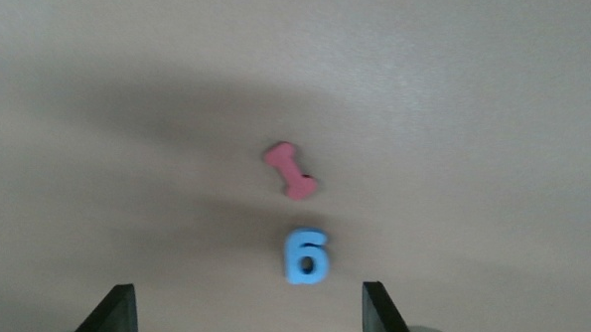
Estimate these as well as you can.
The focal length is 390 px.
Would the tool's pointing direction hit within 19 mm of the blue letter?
nope
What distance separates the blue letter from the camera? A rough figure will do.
230 mm
